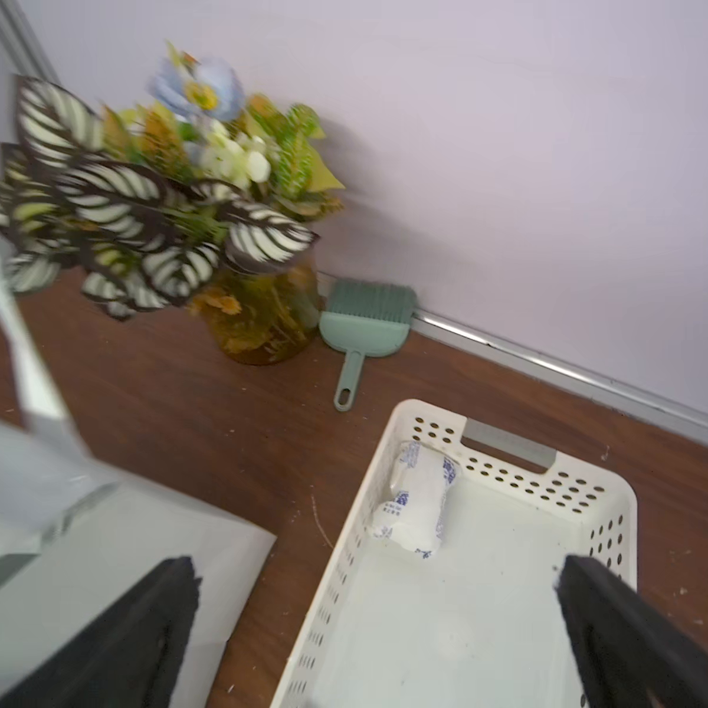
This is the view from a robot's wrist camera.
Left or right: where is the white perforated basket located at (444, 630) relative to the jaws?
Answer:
From what I can see, right.
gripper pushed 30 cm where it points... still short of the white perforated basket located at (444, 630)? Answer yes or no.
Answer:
no
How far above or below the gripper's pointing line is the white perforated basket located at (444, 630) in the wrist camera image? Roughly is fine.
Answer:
Shift 26 cm down to line up.
